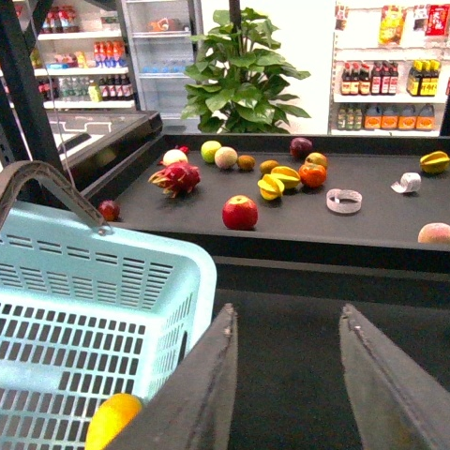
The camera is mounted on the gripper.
pointing at the mango at (113, 418): required horizontal and vertical move
(in centimeters) Format: JSON Positive means right and up. Answer: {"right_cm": -16.5, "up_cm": -33.3}
What advance is still needed to bring the fingertips level with the mango at (113, 418)? (in centimeters) Format: JSON Answer: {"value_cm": 18.4}
